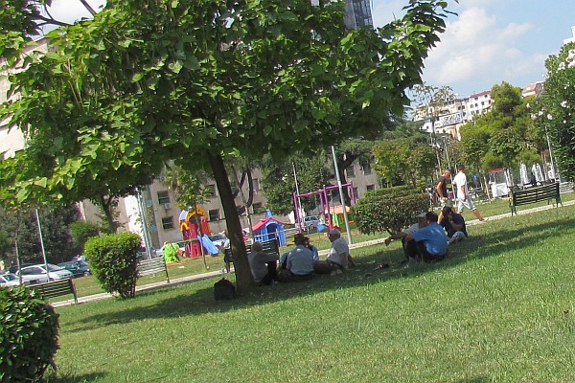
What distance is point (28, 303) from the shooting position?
24.7 feet

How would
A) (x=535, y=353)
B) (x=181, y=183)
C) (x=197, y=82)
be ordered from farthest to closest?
(x=181, y=183)
(x=197, y=82)
(x=535, y=353)

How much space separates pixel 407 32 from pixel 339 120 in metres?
2.13

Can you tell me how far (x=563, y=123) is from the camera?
61.8 ft

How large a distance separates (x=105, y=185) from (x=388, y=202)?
29.0 ft

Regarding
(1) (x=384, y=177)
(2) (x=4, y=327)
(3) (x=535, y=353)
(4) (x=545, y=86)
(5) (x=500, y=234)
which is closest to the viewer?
(3) (x=535, y=353)

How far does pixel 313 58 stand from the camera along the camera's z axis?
42.0ft

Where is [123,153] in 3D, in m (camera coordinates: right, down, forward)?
(-2.50, -0.58, 11.70)

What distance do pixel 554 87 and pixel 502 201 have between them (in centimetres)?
2455

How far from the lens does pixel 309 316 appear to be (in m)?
9.90

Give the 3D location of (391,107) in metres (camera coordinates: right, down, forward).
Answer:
(1.79, -1.44, 13.23)

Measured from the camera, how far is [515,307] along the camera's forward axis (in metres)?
7.68

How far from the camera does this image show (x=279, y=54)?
13.1 meters

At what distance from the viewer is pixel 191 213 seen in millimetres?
42750

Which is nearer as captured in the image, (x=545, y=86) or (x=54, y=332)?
(x=54, y=332)

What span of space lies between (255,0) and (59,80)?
129 inches

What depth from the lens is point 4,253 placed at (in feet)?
226

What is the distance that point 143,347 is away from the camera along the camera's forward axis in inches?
392

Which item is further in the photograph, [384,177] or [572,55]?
[384,177]

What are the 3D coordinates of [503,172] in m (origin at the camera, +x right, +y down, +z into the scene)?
(19.51, -1.69, 69.50)

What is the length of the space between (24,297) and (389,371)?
375 centimetres

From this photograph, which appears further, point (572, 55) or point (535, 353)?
point (572, 55)

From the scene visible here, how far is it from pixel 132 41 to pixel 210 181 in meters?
62.9
